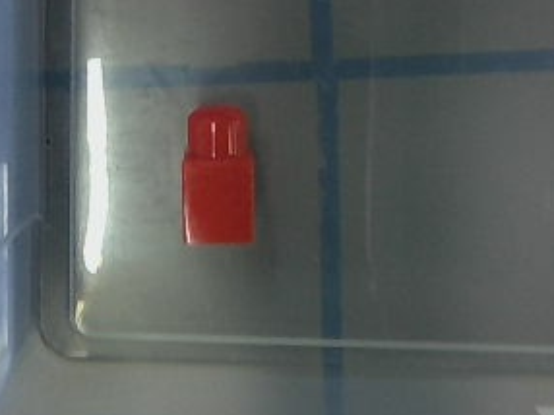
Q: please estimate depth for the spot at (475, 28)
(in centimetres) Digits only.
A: 37.8
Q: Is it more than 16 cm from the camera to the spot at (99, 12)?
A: yes
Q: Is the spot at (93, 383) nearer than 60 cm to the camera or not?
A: yes
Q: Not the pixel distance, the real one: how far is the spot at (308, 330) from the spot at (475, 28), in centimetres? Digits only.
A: 15.0
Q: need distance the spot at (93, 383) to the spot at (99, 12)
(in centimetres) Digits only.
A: 16.5
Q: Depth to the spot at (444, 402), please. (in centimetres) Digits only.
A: 42.2
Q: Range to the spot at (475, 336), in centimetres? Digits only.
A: 41.2
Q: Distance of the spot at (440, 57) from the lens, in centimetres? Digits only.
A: 38.1
